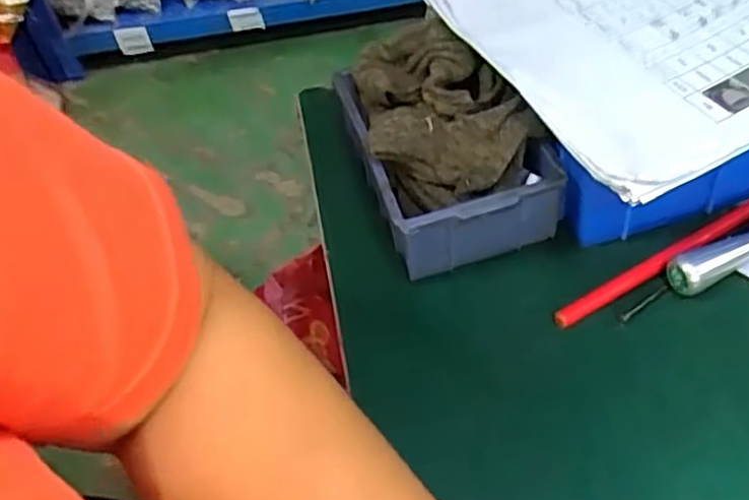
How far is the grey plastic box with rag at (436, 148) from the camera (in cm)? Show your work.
Edge pixels: (405, 27), (499, 256)
Physical span ~ 14.5 cm
Apparent span = sqrt((499 - 405)**2 + (256 - 27)**2) = 248 px
Focal length ~ 700 px
Depth = focal length * physical span / apparent span = 700 * 14.5 / 248 = 40.9 cm
